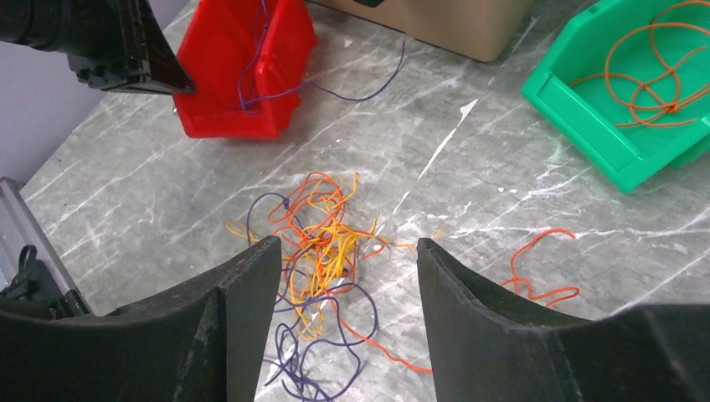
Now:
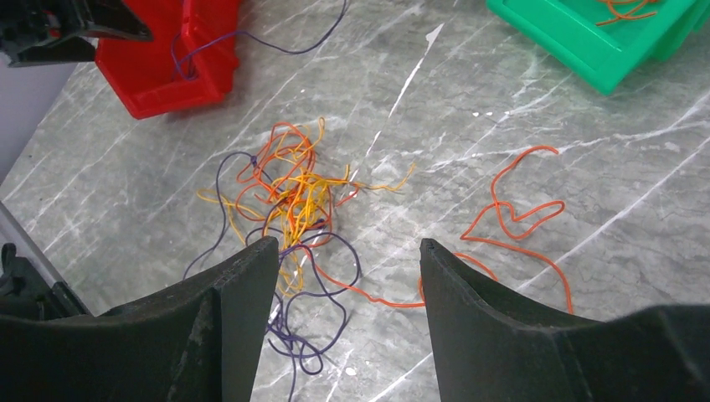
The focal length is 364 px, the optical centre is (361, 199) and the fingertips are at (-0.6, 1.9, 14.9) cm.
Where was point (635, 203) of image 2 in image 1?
[643, 296]
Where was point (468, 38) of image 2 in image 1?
[499, 116]
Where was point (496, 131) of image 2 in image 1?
[518, 208]
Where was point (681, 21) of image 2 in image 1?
[697, 143]
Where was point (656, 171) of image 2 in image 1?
[664, 268]
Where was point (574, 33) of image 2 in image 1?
[600, 135]
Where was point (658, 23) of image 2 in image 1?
[677, 144]
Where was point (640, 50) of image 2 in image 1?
[660, 163]
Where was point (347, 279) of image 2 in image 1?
[364, 329]
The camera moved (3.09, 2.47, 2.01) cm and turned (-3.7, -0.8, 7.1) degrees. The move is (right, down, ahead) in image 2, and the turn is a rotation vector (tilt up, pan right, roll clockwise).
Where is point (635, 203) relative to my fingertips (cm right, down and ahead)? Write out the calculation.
In image 1: (643, 296)
Lens distortion: small
Corrected for the turn = (643, 296) rotated by (3.7, 0.8, -7.1) degrees = (656, 237)
Parallax in y = 237 - 203 = 34 px
Pixels from centre = 237 - 199 = 38 px
Depth = (focal length * move down - pixels from centre * move ahead) / parallax = (364 * 2.47 - 38 * 2.01) / 34 = (899.08 - 76.38) / 34 = 822.7 / 34 = 24.2 cm
Right of the camera ~ 18.5 cm
Down from the camera ~ 0.3 cm
From the fingertips = (right, down, depth) - fingertips = (18.5, 0.3, 24.2) - (-0.6, 1.9, 14.9) = (19.1, -1.6, 9.3) cm
Would closing now pinch that exact spot? no
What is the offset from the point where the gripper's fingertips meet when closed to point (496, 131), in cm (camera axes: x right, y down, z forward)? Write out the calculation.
In image 1: (518, 208)
Lens distortion: small
Corrected for the turn = (518, 208) rotated by (3.7, 0.8, -7.1) degrees = (523, 165)
Parallax in y = 165 - 131 = 34 px
Pixels from centre = 165 - 199 = -34 px
Depth = (focal length * move down - pixels from centre * move ahead) / parallax = (364 * 2.47 - (-34) * 2.01) / 34 = (899.08 - (-68.34)) / 34 = 967.42 / 34 = 28.5 cm
Right of the camera = (x - centre x) * depth / focal length = (496 - 361) * 28.5 / 364 = 10.6 cm
Down from the camera = (y - centre y) * depth / focal length = (131 - 199) * 28.5 / 364 = -5.3 cm
From the fingertips = (right, down, depth) - fingertips = (10.6, -5.3, 28.5) - (-0.6, 1.9, 14.9) = (11.2, -7.2, 13.6) cm
Would closing now pinch that exact spot? no
